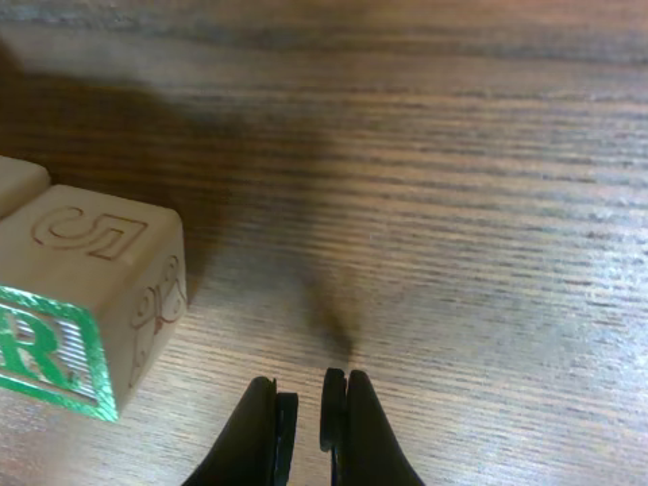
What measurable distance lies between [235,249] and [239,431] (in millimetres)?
37

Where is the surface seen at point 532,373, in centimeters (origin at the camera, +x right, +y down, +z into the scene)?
(4.2, 2.6, 9.3)

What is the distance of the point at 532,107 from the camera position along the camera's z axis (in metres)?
0.066

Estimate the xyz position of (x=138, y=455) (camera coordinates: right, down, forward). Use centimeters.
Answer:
(-6.5, 7.5, 14.8)

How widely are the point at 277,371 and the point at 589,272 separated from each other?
0.069 m

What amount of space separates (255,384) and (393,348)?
0.103 ft

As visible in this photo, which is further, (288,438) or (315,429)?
(315,429)

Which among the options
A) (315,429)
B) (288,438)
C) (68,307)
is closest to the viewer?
(68,307)

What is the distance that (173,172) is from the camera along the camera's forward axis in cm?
8.2

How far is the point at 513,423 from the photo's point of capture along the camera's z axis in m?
0.103

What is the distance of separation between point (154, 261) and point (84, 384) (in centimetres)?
2.5

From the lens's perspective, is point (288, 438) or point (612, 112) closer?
point (612, 112)

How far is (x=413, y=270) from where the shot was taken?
8.5 centimetres

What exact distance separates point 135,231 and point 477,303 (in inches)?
2.59

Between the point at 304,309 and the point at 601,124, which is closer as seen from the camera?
the point at 601,124

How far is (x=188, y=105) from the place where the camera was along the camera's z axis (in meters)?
0.074

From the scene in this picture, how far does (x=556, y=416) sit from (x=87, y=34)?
119mm

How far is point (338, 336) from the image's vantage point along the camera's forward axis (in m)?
0.098

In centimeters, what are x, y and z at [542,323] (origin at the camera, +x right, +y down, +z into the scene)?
(4.1, 1.5, 8.6)

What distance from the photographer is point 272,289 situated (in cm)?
9.4

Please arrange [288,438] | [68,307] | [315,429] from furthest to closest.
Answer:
[315,429] > [288,438] > [68,307]

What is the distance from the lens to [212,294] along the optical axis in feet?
0.321

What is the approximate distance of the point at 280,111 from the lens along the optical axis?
0.237 ft
